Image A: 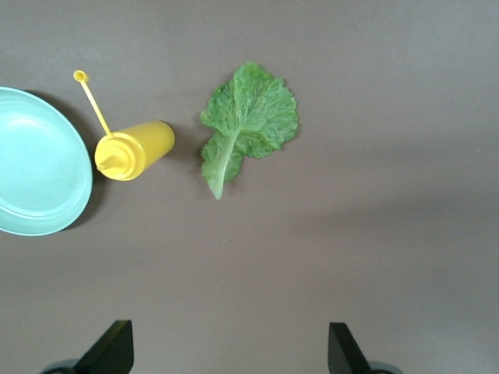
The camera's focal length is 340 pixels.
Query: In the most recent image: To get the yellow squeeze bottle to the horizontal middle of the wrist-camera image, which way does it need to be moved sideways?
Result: right
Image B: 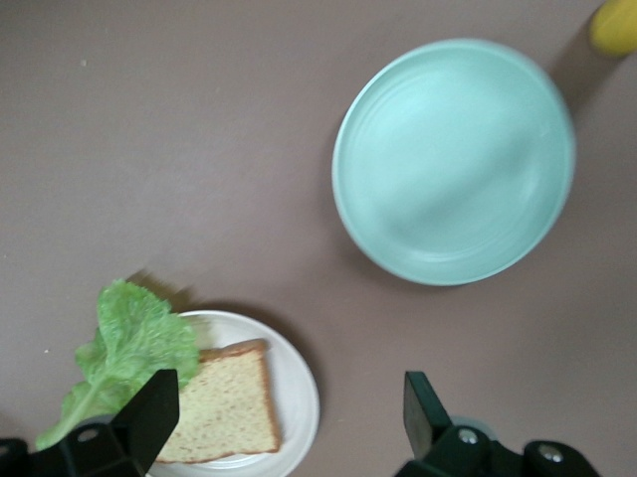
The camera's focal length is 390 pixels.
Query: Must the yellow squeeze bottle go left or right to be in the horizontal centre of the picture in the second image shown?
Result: left
